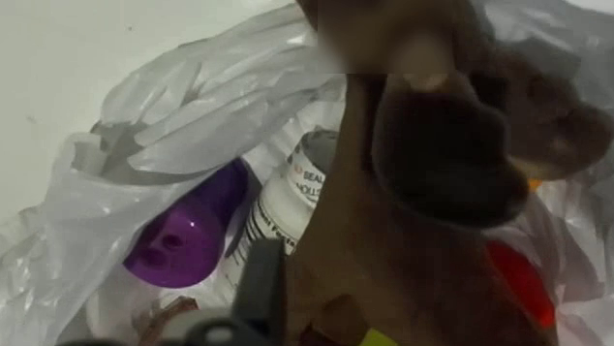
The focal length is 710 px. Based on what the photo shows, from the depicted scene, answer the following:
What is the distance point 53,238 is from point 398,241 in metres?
0.132

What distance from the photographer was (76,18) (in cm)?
30.8

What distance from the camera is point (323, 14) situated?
22.4 centimetres

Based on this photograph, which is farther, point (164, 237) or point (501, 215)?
point (164, 237)

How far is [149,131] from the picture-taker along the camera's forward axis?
258 mm

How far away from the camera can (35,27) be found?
12.33 inches

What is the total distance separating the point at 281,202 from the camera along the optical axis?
29.4cm

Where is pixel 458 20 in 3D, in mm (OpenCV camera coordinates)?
(46, -46, 214)

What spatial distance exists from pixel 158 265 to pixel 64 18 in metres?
0.113

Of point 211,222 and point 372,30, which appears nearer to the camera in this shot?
point 372,30

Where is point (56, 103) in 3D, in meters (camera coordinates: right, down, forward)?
(-0.114, -0.032, 0.332)

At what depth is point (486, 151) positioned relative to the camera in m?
0.198

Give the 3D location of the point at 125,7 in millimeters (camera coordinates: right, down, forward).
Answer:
(-76, -69, 301)

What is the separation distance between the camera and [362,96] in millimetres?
218

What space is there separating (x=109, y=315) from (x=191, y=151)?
0.500 feet

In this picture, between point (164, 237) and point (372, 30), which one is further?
point (164, 237)

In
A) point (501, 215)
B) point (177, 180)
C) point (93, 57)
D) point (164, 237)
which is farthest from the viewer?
point (93, 57)

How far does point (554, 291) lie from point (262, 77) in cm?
16.5

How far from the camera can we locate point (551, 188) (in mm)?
291

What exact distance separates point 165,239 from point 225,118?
6.5 centimetres

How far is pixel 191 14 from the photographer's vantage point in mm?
298

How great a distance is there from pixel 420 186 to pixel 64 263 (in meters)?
0.146

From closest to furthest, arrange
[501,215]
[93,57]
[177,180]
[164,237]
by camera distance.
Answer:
[501,215] → [177,180] → [164,237] → [93,57]
